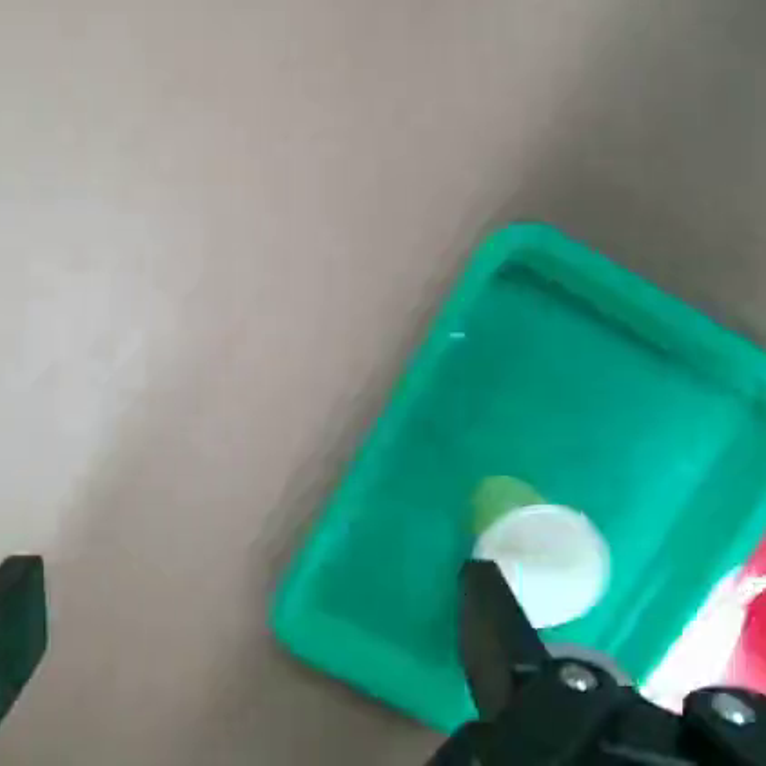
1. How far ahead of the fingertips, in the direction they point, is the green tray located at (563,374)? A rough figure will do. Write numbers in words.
three hundred eight millimetres
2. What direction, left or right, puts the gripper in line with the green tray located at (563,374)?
right
